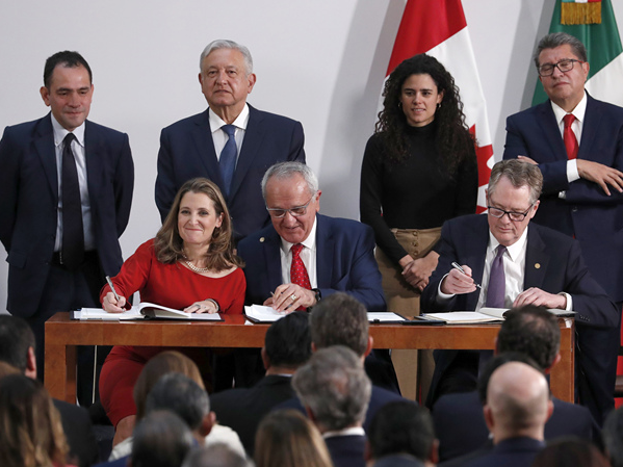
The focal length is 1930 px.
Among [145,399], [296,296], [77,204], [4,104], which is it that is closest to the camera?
[145,399]

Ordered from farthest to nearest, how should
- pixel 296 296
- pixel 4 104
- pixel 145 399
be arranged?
pixel 4 104 > pixel 296 296 > pixel 145 399

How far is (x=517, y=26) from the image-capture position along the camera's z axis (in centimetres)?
1242

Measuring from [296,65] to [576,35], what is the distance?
1.83 m

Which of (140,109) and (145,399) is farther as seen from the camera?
(140,109)

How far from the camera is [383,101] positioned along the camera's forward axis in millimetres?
11219

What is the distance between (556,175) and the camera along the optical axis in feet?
32.1

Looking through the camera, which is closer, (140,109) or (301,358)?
(301,358)

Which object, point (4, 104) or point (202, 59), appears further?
point (4, 104)

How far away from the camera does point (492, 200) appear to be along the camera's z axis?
8664mm

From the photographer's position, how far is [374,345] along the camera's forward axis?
7672mm

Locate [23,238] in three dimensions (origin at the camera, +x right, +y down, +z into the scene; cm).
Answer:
(-152, 3, 1013)

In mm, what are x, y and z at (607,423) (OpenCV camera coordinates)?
(693, 445, 4500)

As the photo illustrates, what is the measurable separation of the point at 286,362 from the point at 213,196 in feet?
9.66

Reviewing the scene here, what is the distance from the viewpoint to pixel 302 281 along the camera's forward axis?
9062mm

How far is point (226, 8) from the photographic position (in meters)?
12.3

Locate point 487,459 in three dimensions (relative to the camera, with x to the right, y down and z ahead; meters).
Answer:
(0.43, 0.55, 4.68)

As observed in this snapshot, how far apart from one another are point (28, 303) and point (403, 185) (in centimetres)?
211

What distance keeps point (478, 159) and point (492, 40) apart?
102cm

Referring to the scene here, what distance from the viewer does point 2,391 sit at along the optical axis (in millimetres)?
4594

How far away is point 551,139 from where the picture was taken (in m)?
10.2

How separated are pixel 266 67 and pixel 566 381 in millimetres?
5187

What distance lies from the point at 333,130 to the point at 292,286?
4228mm
